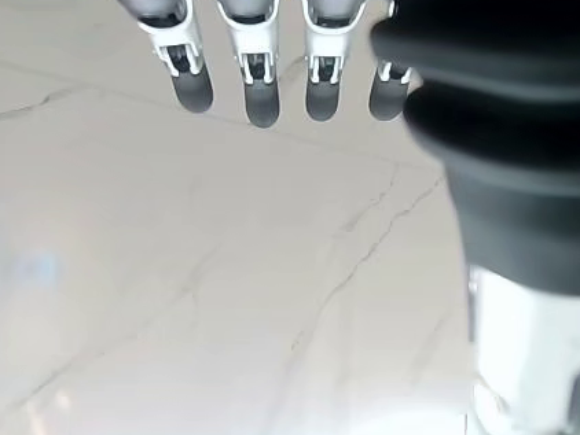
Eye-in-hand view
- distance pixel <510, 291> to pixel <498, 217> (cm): 1.7
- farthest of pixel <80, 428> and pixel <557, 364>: pixel <80, 428>
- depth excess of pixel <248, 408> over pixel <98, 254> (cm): 17.7
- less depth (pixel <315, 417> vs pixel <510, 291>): pixel <510, 291>
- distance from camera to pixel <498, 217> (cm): 7.1
